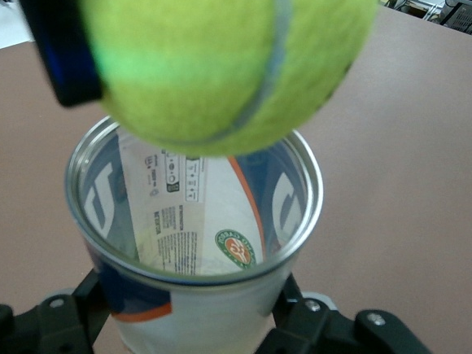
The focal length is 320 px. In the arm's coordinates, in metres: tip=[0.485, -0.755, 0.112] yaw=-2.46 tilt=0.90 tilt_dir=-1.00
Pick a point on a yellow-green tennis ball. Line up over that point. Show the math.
Yellow-green tennis ball: at (217, 56)
Spot straight below the gripper: (184, 346)
Gap right in the image ≈ -0.003 m
Gap up in the image ≈ -0.015 m (measured parallel to the ground, though from here the point appears above the landing spot)
Image right, in the arm's axes = (cos(yaw), sin(yaw)) = (cos(-2.46), sin(-2.46)) = (-0.777, -0.630)
Image up, in the arm's axes = (-sin(yaw), cos(yaw)) = (0.630, -0.777)
Move = gap right · image right + gap up · image up = -0.003 · (-0.777, -0.630) + (-0.015) · (0.630, -0.777) = (-0.007, 0.014) m
New position = tip + move = (0.485, -0.755) + (-0.007, 0.014) = (0.478, -0.741) m
Length of the move = √((-0.007)² + 0.014²) = 0.016 m
Lined up already (within 0.02 m)? 0.016 < 0.02, so yes
